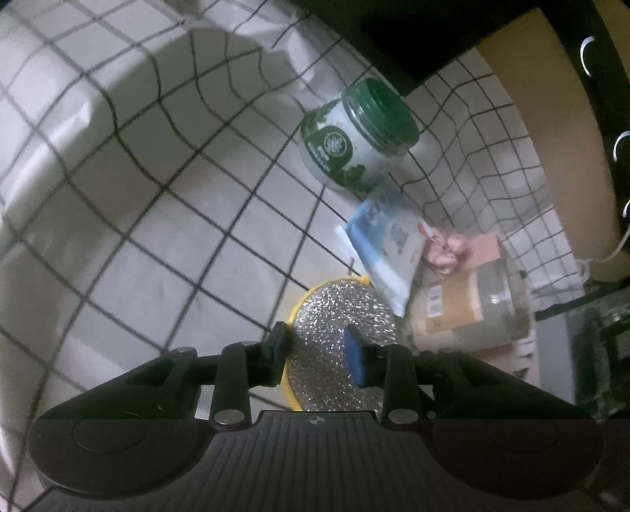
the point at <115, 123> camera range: 119 millimetres.
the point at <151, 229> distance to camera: 139 millimetres.
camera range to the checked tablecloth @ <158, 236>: 141 millimetres.
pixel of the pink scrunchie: <445, 252>
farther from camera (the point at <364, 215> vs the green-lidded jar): The point at <364, 215>.
